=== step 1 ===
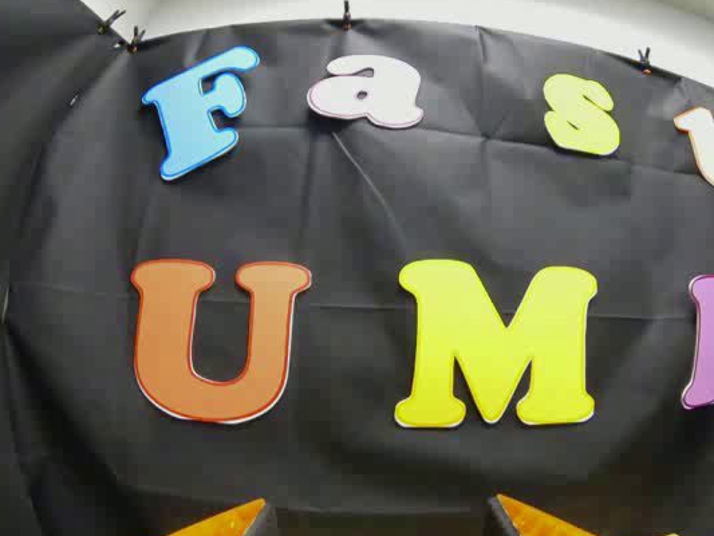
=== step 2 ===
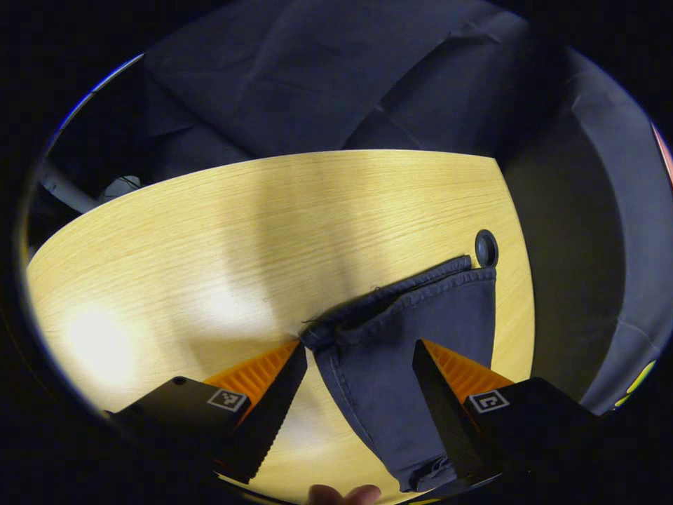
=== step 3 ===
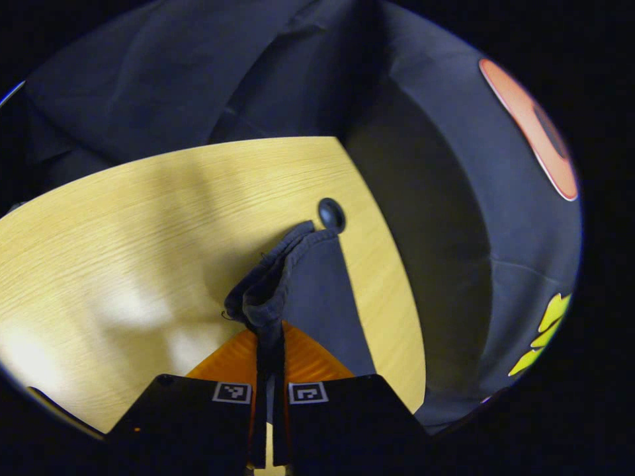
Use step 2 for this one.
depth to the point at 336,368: 16.9 centimetres
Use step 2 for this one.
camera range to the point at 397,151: 23.3 centimetres
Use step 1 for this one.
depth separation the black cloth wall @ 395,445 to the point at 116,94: 17.8 centimetres
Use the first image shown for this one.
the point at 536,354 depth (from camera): 64.8 centimetres
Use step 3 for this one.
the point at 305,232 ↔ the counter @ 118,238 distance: 22.4 centimetres
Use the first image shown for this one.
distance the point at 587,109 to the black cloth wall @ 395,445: 82.8 centimetres
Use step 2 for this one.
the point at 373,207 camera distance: 21.1 centimetres
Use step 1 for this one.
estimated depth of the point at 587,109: 74.7 centimetres
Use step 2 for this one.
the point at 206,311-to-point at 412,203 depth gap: 8.1 centimetres
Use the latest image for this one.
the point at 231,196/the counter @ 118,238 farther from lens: The point at 231,196
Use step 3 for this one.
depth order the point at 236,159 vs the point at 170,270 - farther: The point at 236,159
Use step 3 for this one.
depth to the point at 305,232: 27.9 centimetres
